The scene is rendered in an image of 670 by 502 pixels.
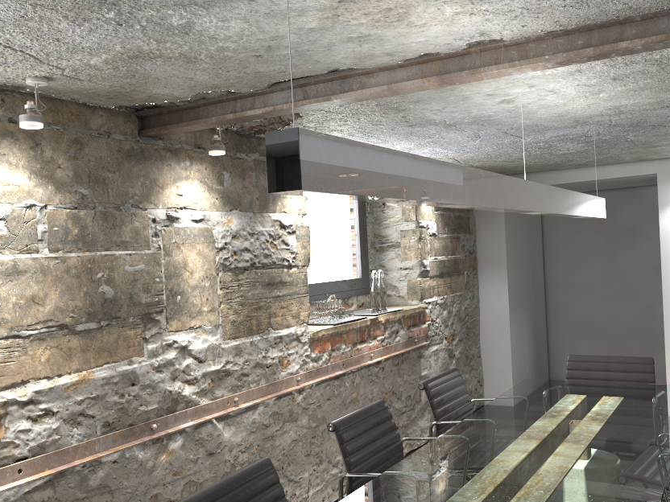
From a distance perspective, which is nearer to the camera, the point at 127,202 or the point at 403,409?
the point at 127,202

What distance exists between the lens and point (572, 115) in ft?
12.0

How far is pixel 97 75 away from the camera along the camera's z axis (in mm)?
2397

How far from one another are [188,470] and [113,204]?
4.05 ft

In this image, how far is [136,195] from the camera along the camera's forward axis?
3004mm

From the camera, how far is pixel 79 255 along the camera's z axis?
2725 mm

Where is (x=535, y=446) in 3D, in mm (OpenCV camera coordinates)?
(786, 771, 2808)

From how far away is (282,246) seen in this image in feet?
12.9

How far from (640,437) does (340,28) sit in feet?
6.62

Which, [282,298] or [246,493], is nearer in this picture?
[246,493]

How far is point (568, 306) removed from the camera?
767cm

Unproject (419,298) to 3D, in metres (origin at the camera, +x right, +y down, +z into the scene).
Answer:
(0.66, 0.37, 5.58)

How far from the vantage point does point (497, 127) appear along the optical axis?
3.92 m

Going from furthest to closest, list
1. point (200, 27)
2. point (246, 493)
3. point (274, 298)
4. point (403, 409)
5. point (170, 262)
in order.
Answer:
point (403, 409) → point (274, 298) → point (170, 262) → point (246, 493) → point (200, 27)

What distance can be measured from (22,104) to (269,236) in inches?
60.8

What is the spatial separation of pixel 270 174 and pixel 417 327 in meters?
4.28

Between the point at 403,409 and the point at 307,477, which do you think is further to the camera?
the point at 403,409

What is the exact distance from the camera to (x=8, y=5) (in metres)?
1.72

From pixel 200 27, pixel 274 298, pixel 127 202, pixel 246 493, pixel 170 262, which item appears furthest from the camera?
pixel 274 298

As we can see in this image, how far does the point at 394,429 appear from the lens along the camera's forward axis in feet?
10.5

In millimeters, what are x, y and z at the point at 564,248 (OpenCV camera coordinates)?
(2457, -29, 7678)

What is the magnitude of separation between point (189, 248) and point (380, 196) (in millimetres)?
1888

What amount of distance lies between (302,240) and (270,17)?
224cm
